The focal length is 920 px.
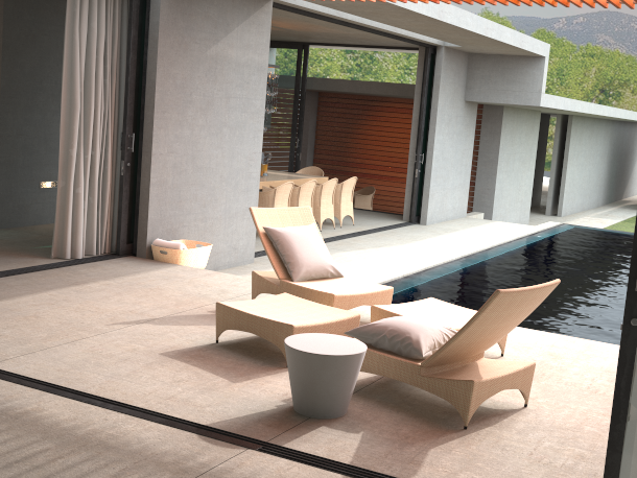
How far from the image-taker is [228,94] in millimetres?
10609

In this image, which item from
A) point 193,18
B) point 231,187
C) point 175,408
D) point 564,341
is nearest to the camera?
point 175,408

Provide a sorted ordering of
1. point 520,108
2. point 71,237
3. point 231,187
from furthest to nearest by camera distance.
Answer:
1. point 520,108
2. point 231,187
3. point 71,237

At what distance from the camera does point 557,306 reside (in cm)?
1049

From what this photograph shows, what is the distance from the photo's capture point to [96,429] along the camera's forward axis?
15.4 ft

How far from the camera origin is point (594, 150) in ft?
98.5

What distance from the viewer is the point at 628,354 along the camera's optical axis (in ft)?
12.4

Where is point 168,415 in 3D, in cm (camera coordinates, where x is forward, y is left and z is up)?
(498, 80, -95)

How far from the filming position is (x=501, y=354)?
6.86m

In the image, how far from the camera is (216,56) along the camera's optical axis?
406 inches

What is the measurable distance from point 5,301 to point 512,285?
6478 millimetres

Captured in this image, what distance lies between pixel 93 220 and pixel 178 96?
5.22 feet

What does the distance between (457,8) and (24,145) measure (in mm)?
6013

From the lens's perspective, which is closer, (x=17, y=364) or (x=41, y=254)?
(x=17, y=364)

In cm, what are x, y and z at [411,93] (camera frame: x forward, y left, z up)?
(1840, -187, 291)

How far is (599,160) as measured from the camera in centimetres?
3103

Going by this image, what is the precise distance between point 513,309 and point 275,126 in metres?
14.3

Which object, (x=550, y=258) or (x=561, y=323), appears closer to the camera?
(x=561, y=323)

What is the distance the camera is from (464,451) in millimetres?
4862

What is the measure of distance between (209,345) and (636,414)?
3.58 meters

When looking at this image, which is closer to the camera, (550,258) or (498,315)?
(498,315)

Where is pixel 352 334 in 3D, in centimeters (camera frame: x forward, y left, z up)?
(574, -21, -59)

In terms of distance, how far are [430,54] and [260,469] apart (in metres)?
13.2
